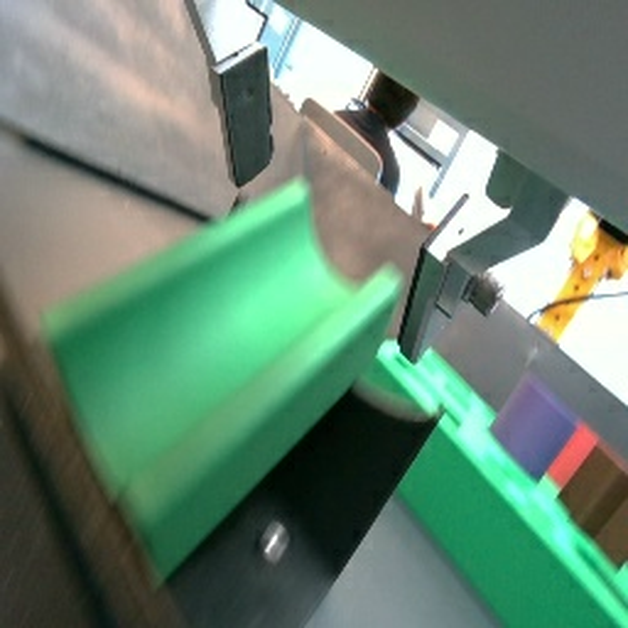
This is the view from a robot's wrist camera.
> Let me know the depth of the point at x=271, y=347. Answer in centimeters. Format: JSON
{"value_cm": 14}
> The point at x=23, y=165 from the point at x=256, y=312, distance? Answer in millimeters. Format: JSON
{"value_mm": 203}
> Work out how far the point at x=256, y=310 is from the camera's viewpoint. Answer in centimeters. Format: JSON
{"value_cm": 14}
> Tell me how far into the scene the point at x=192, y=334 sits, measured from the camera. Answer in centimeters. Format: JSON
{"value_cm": 13}
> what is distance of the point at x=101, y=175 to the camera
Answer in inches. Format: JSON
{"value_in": 12}
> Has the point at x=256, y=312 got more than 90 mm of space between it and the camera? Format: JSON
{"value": true}
